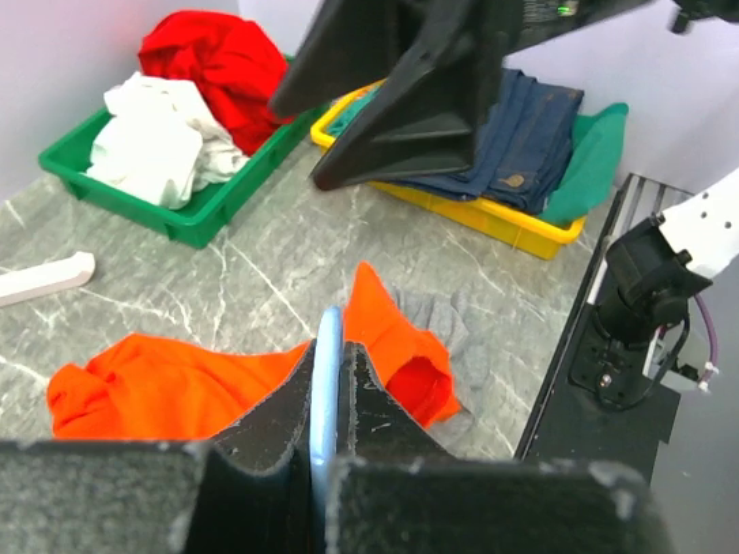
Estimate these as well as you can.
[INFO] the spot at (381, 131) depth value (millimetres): 243
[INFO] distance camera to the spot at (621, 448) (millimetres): 530
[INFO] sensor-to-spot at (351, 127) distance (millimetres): 243
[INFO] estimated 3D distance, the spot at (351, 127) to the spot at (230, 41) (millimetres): 548
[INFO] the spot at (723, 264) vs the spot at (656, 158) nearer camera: spot at (723, 264)
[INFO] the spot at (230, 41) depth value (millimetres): 703
